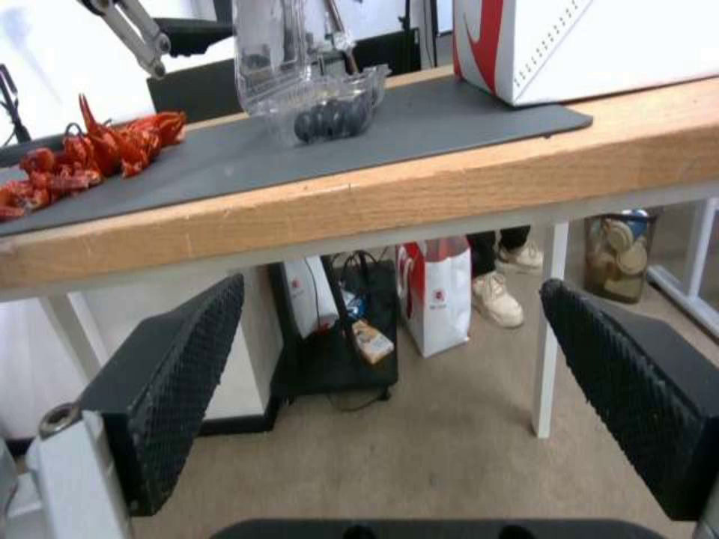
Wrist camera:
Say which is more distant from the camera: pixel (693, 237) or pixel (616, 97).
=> pixel (693, 237)
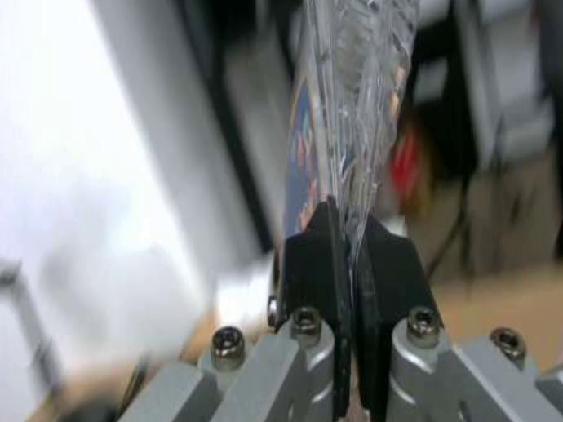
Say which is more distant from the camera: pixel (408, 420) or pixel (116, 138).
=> pixel (116, 138)
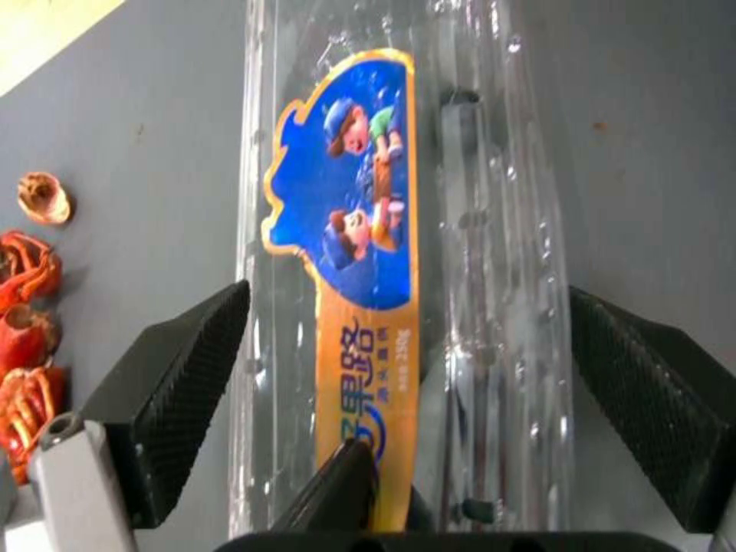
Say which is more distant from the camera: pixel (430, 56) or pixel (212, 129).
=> pixel (212, 129)
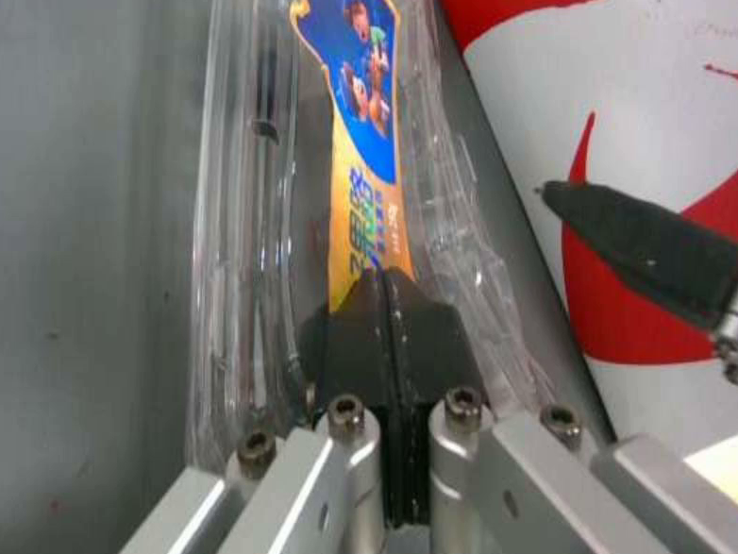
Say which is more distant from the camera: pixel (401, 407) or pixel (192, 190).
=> pixel (192, 190)
